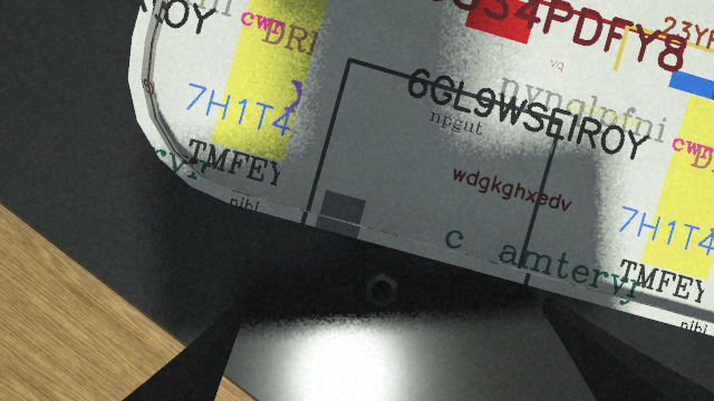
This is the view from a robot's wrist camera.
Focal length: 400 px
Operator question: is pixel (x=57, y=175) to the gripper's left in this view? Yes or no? Yes.
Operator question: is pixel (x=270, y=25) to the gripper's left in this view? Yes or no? Yes.
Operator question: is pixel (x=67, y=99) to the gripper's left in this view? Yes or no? Yes.
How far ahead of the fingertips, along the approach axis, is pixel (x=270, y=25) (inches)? Approximately 0.9 inches.
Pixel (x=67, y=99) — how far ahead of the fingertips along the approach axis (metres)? Approximately 0.018 metres.
